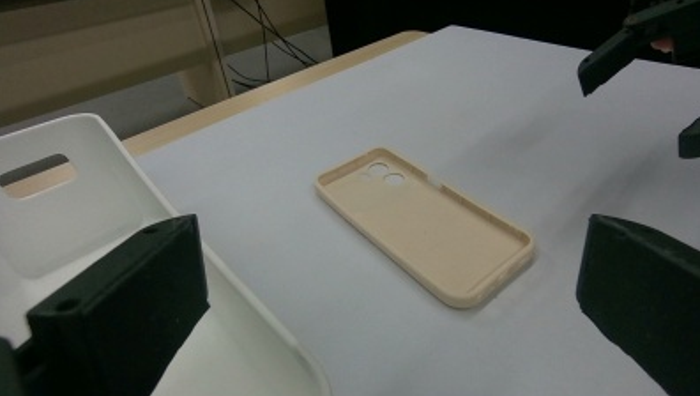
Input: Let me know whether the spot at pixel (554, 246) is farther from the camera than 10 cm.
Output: yes
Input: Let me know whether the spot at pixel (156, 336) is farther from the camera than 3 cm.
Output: yes
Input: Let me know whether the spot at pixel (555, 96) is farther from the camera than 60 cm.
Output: no
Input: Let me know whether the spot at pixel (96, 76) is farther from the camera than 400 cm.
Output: no
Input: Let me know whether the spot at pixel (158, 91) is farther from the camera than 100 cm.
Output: yes
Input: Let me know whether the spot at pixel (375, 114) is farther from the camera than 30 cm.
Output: yes
